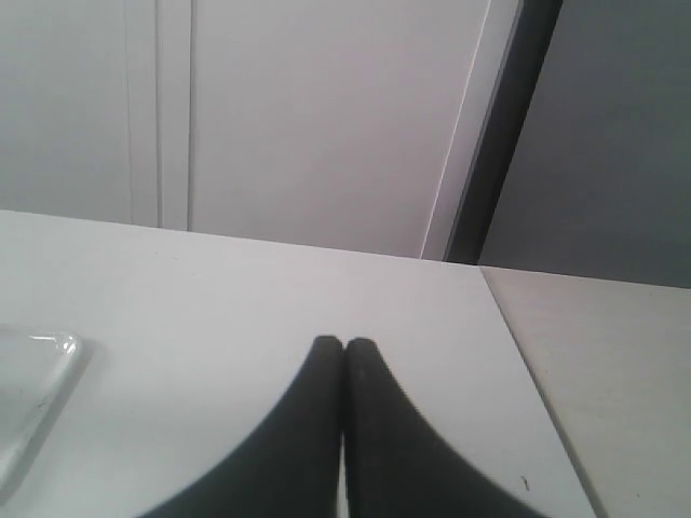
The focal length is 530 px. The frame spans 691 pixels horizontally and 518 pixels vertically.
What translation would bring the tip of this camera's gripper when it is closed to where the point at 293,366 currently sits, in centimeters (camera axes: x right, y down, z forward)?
(-5.0, 9.8, 41.1)

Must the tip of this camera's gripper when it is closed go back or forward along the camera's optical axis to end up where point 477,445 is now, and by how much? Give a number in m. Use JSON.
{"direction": "forward", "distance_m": 0.359}

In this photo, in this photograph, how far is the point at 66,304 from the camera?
565 mm

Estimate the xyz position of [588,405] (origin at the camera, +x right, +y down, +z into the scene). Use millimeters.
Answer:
(250, 173, 549)

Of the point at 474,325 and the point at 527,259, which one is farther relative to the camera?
the point at 527,259

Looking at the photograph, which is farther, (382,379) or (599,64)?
(599,64)

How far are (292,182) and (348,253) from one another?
360mm

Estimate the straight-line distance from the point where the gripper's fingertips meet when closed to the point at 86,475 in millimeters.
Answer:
370

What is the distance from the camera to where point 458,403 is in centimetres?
52.0

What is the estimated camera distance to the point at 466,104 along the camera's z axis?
0.987 meters

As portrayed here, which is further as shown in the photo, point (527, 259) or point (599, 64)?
point (527, 259)

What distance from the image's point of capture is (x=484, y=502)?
0.062 meters

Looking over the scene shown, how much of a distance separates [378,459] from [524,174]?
3.333 feet

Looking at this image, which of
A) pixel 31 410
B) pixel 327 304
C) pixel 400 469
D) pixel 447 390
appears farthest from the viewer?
pixel 327 304

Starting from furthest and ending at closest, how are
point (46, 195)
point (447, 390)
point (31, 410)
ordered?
point (46, 195)
point (447, 390)
point (31, 410)

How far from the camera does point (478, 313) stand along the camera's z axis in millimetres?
659

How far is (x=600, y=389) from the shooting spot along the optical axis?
0.574 metres

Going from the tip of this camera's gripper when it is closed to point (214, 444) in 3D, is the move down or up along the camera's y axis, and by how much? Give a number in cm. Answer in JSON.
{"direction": "down", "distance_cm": 13.9}

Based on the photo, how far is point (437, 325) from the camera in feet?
2.049

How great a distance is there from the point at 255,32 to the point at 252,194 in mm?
307

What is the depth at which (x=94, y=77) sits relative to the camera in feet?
3.124

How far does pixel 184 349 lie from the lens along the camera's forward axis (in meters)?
0.530

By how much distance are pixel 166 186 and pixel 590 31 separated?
31.67 inches

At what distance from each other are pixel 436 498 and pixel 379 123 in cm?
97.0

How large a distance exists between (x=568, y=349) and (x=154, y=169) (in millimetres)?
793

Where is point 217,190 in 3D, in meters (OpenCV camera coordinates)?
(-0.253, -0.091, 1.065)

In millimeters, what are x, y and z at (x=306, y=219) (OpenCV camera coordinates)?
(-79, -33, 1098)
